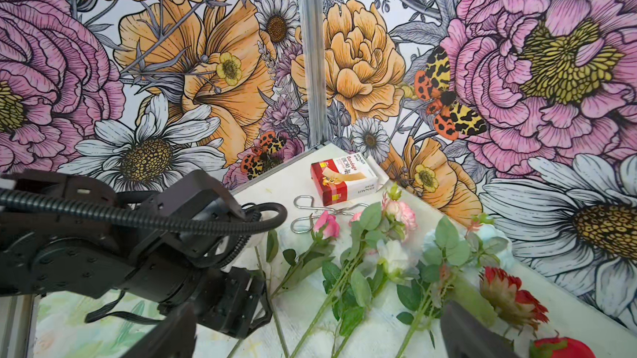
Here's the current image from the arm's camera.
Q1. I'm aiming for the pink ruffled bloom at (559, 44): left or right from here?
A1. right

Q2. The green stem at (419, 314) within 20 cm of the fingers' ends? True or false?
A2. False.

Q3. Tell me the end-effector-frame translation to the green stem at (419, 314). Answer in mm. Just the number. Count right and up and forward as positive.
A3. (150, -250, 175)

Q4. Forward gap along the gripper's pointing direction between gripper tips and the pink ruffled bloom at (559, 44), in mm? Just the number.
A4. 276

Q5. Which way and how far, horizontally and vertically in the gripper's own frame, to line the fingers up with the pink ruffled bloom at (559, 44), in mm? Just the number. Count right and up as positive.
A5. (295, 83)

